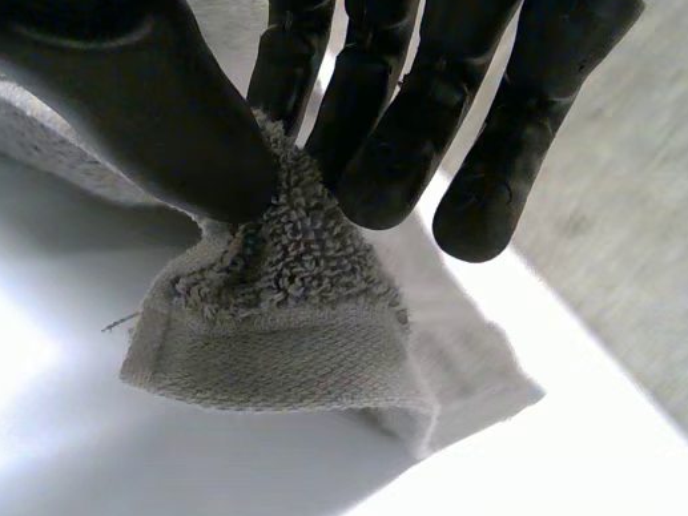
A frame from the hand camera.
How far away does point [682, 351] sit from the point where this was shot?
568 millimetres.
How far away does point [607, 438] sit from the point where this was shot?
463 millimetres.
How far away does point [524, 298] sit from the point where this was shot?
562 millimetres.
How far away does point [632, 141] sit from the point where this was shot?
573 millimetres.
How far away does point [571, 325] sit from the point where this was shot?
591 millimetres.
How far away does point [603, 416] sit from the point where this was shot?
486 millimetres.
